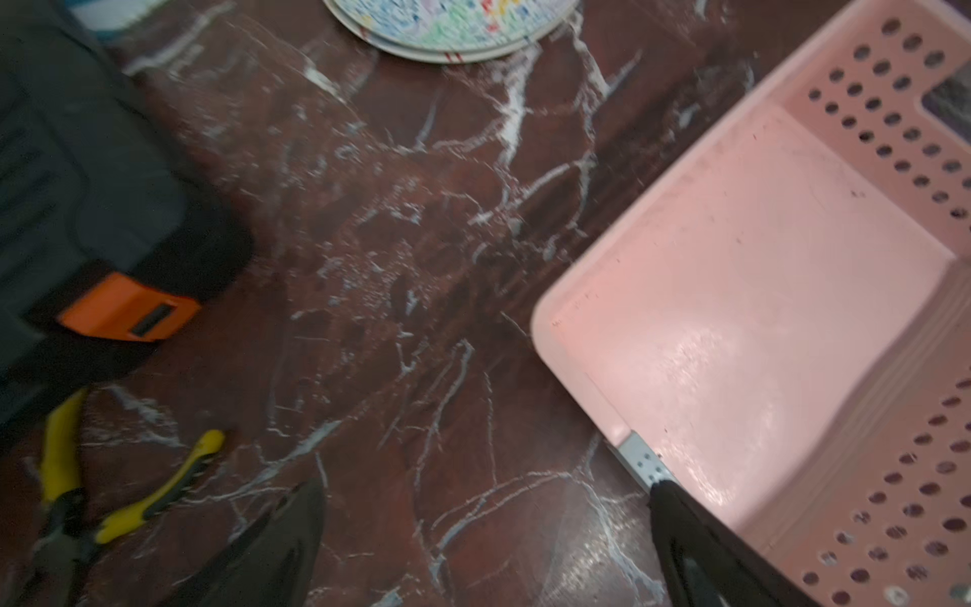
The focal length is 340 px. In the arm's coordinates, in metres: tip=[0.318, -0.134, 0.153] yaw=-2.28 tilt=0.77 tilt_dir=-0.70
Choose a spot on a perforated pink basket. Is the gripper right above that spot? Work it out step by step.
Perforated pink basket: pixel (753, 334)
Going straight down, the gripper lands at: (486, 449)
Error right in the image ≈ 0.184 m
Error up in the image ≈ 0.068 m
Image right, in the arm's axes = (cos(yaw), sin(yaw)) = (cos(-2.28), sin(-2.28)) = (-0.651, -0.759)
Image up, in the arm's axes = (-sin(yaw), cos(yaw)) = (0.759, -0.651)
Move = error right · image right + error up · image up = 0.184 · (-0.651, -0.759) + 0.068 · (0.759, -0.651) = (-0.068, -0.184) m
Goal = tip + move = (0.318, -0.134) + (-0.068, -0.184) = (0.250, -0.318) m
Distance to move = √((-0.068)² + (-0.184)²) = 0.196 m
Lined up (within 0.02 m)? 0.196 ≥ 0.02, so no
